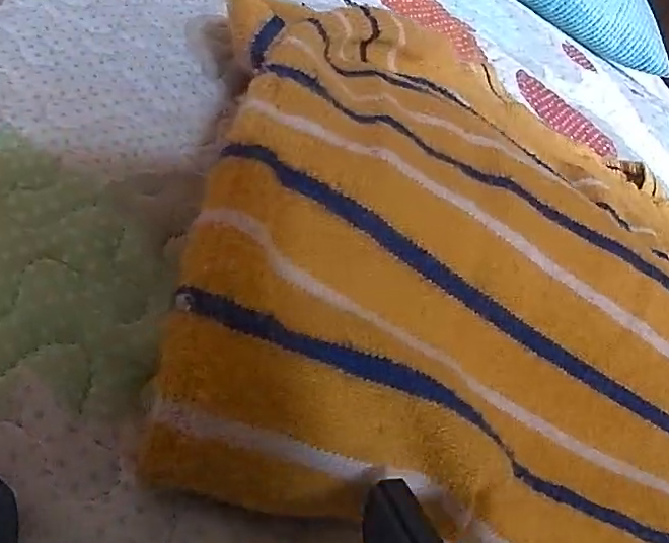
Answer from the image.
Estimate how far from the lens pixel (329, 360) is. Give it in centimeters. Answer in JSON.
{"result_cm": 13.2}
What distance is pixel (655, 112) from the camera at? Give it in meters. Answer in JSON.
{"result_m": 0.588}
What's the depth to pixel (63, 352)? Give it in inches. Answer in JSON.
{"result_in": 5.2}
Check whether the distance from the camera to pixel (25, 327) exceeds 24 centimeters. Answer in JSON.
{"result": false}
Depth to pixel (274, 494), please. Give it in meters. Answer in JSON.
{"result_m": 0.122}
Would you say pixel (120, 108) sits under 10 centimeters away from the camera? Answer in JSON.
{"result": false}
